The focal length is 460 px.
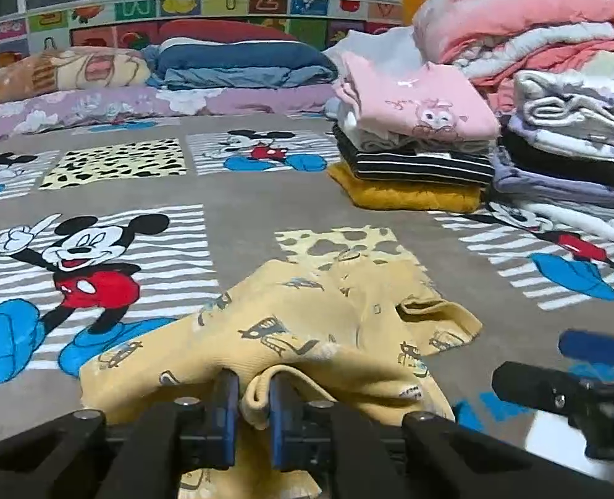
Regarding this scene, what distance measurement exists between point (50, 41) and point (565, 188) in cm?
170.9

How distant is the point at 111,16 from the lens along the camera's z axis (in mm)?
1462

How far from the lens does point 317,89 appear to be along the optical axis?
1.336 metres

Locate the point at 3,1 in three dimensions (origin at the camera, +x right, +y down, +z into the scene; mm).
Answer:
(-1119, -982, 1293)

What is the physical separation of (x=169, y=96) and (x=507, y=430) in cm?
123.7

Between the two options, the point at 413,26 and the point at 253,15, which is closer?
the point at 413,26

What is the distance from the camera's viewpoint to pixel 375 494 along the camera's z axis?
6.4cm

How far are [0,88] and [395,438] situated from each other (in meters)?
1.529

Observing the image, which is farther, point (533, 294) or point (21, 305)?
point (533, 294)

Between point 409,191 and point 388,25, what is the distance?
1.476 metres

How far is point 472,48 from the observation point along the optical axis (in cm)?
96.9

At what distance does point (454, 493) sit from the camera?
0.064 m

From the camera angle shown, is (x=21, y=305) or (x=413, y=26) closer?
(x=21, y=305)

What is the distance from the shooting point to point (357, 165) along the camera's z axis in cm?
57.7

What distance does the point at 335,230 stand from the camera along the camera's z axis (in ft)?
1.804

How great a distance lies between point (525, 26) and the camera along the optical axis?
911mm

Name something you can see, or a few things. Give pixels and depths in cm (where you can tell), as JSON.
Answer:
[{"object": "yellow garment", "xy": [313, 334]}, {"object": "pink quilt", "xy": [530, 18], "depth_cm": 90.3}, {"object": "grey-brown blanket", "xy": [141, 197], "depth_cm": 63.5}]

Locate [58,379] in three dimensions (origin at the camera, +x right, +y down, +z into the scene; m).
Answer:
(-0.179, 0.094, 0.291)
